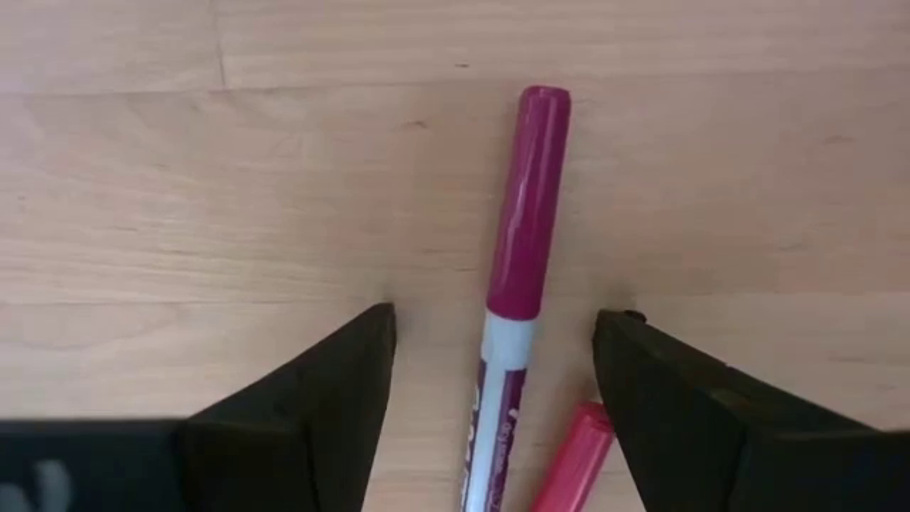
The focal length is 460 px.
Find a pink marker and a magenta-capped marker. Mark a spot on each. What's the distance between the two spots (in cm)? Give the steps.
Pink marker: at (569, 460), depth ~ 9.9 cm
Magenta-capped marker: at (519, 242), depth ~ 8.6 cm
Gap across the image ~ 4.8 cm
Depth gap = 9.9 - 8.6 = 1.3 cm
Total distance = sqrt(gap across the image**2 + depth gap**2) = sqrt(4.8**2 + 1.3**2) = 5.0 cm
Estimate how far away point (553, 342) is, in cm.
9.6
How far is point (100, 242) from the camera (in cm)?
9.6
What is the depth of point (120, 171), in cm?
9.2
